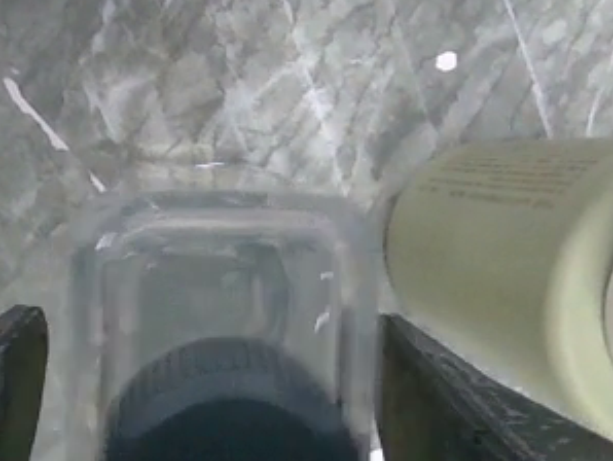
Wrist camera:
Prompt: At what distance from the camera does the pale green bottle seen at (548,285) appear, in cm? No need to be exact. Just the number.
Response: 17

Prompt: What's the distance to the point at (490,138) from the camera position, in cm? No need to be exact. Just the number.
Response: 29

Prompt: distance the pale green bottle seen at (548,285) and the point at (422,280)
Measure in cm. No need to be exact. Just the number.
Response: 8

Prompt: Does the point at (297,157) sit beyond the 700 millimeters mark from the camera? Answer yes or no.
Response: No.

